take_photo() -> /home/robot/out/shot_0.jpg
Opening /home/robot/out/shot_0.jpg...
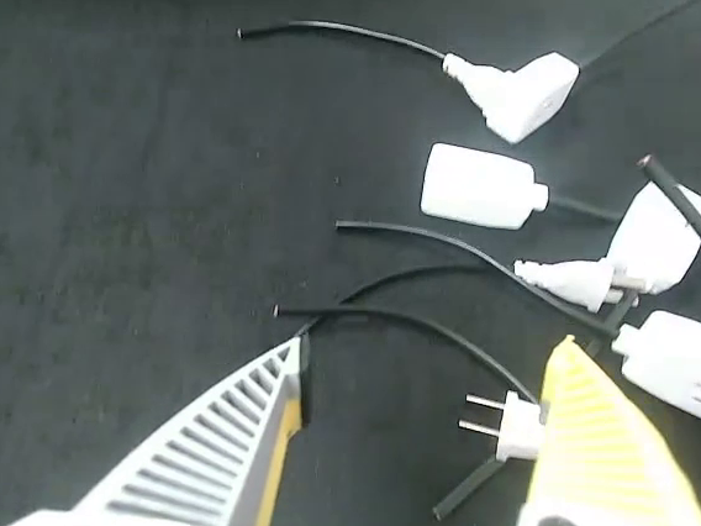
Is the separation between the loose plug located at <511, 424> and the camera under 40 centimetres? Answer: yes
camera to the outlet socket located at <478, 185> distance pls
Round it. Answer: about 26 centimetres
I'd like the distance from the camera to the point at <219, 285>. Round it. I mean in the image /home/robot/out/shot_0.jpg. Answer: about 24 centimetres
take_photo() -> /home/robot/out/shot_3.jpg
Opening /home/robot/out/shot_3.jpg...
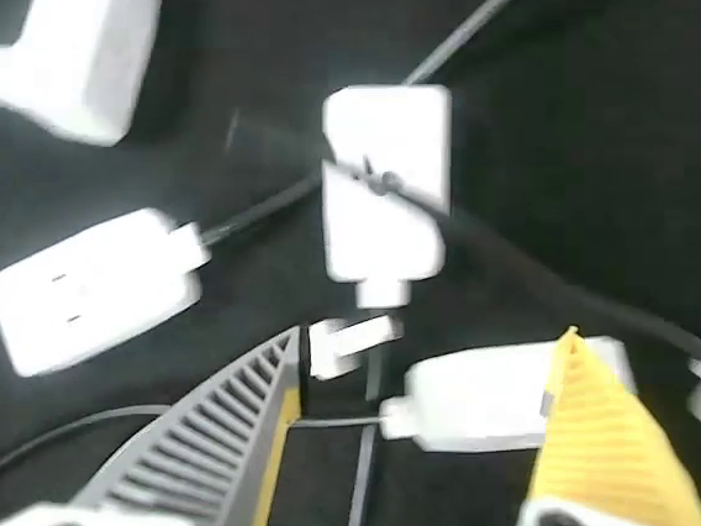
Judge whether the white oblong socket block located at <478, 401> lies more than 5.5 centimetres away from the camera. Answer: yes
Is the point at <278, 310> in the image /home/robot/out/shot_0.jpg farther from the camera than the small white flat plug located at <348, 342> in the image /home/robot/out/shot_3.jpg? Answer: yes
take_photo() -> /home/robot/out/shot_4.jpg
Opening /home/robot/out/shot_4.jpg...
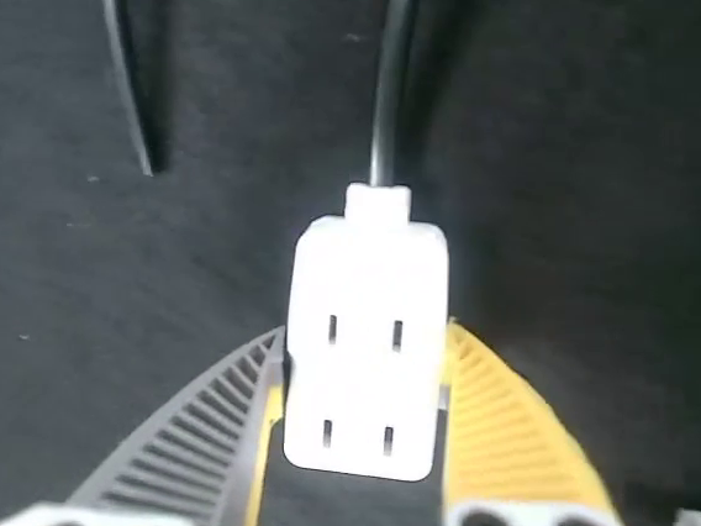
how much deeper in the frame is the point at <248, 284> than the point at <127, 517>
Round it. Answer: about 5 centimetres
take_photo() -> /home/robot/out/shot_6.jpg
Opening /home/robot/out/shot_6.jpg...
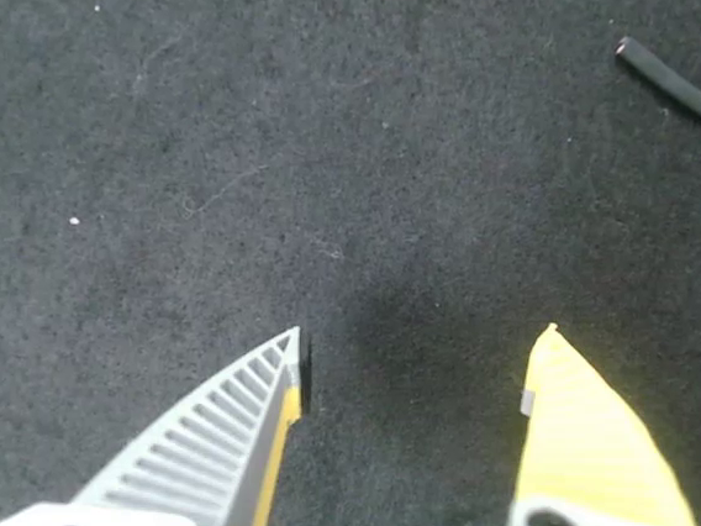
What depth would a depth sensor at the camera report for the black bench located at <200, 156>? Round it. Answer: about 14 centimetres
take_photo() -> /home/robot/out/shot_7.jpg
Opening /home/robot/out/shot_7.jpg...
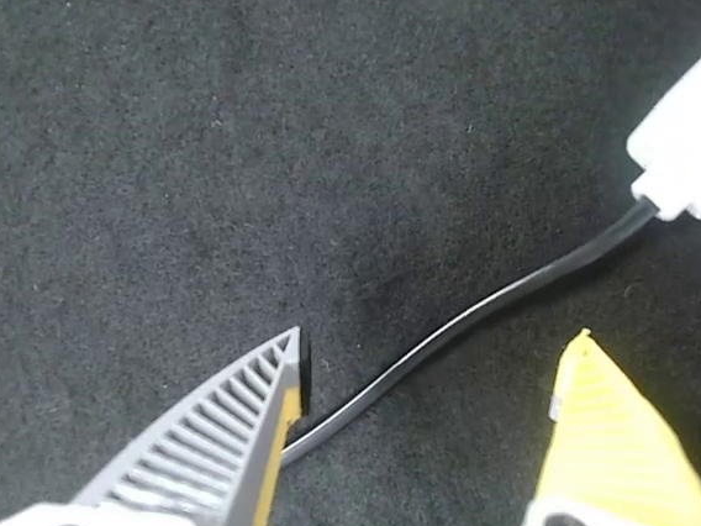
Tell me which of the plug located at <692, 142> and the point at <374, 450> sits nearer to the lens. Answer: the plug located at <692, 142>
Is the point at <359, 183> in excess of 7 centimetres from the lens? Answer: yes
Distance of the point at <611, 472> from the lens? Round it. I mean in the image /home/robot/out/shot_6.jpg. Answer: about 9 centimetres
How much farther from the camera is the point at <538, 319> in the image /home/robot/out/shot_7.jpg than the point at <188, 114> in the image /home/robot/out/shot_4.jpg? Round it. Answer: 3 centimetres
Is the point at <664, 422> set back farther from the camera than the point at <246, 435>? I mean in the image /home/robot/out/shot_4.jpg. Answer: yes
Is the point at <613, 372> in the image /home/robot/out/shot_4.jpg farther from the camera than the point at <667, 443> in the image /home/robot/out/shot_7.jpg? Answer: yes
